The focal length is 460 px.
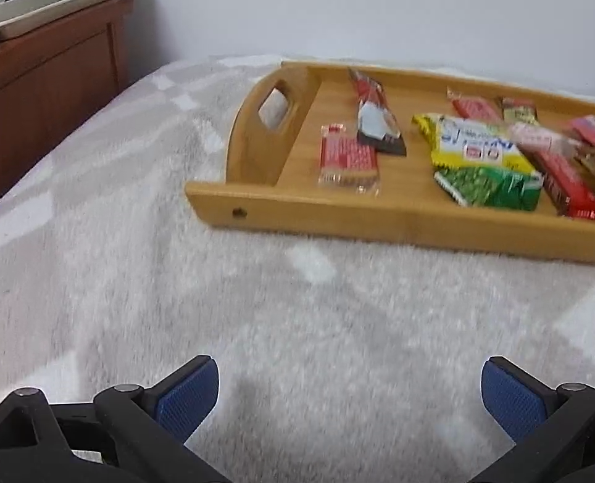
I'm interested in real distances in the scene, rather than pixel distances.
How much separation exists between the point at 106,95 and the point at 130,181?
32.1 cm

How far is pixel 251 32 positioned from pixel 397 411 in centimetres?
61.4

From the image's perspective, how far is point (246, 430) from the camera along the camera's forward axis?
0.172 metres

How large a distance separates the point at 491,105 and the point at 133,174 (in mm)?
330

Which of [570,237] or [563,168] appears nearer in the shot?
[570,237]

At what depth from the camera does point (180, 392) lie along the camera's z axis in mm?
120

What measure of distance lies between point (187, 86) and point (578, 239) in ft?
1.403

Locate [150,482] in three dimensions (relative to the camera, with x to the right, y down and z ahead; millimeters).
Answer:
(-26, 41, 69)

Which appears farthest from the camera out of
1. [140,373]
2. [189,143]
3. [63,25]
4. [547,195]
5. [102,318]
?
[63,25]

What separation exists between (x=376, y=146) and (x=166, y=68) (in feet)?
1.381

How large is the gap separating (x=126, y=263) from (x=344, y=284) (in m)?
0.122

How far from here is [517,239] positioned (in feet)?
0.749

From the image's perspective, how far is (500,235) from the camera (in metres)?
0.229

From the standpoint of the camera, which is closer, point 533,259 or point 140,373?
point 140,373

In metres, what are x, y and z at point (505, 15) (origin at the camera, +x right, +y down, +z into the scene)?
(0.290, -0.331, 0.558)

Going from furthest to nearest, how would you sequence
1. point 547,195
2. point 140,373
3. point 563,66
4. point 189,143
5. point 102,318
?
point 563,66 → point 189,143 → point 547,195 → point 102,318 → point 140,373

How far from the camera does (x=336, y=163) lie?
28.7 centimetres

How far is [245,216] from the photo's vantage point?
251mm

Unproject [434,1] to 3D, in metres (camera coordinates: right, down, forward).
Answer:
(0.185, -0.342, 0.568)

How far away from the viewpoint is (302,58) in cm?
60.8

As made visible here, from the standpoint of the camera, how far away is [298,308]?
218 mm

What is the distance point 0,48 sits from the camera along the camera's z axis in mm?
355
